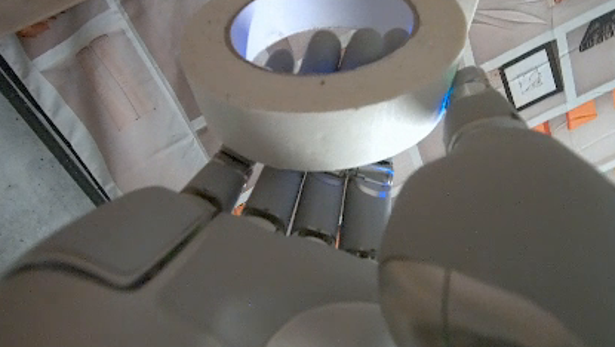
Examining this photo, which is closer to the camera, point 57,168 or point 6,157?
point 6,157

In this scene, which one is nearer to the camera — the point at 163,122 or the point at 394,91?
the point at 394,91

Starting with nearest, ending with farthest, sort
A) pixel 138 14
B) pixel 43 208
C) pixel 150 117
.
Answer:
pixel 138 14 < pixel 150 117 < pixel 43 208

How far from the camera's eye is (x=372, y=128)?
0.097 m

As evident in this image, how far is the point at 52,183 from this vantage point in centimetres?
69.7

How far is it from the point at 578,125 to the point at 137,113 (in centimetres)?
85.8

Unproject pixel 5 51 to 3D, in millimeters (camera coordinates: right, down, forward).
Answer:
(-483, -183, 559)

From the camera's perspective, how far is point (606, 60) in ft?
1.956

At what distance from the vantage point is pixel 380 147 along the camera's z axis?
0.339 ft

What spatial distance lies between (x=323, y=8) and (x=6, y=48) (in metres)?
0.640

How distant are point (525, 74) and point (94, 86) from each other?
783mm

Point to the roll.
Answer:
(323, 60)

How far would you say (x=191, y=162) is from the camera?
0.636 metres

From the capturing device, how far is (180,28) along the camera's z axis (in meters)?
0.558

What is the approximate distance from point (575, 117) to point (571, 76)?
0.082m

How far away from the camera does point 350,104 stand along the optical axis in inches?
3.67

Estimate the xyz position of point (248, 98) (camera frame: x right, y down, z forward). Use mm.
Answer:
(-18, -21, 102)

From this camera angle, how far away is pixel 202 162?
0.637 m
